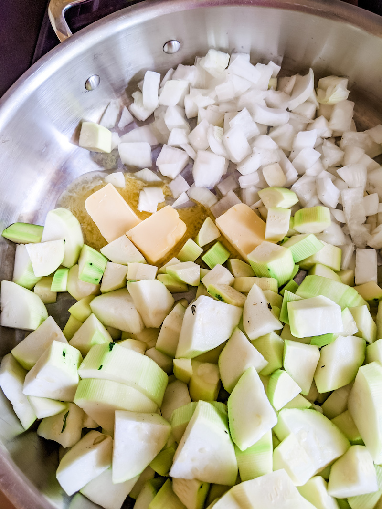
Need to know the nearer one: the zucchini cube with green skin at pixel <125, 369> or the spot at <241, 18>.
The zucchini cube with green skin at pixel <125, 369>
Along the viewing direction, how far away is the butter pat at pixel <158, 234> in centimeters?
Roughly 27.2 centimetres
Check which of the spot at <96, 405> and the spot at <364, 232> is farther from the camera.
The spot at <364, 232>
